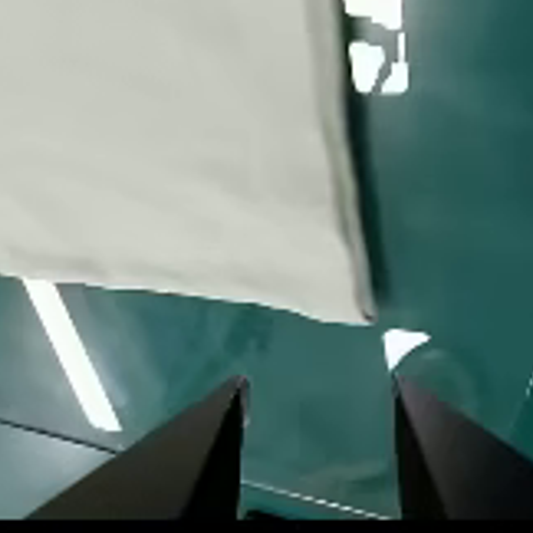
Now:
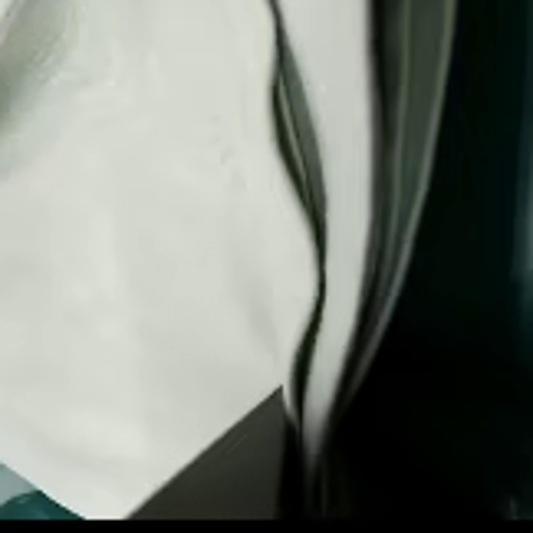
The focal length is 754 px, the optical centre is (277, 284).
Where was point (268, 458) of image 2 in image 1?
on the gripper
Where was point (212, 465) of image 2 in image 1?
on the gripper
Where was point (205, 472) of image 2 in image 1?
on the gripper
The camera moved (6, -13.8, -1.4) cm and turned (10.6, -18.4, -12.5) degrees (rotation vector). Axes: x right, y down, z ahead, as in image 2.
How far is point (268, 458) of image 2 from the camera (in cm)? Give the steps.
Match in image 1: it moves with the camera, so can't triangulate
Estimated depth ~ 12.3 cm
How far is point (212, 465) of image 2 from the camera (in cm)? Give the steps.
Match in image 1: it moves with the camera, so can't triangulate
Estimated depth ~ 12.0 cm
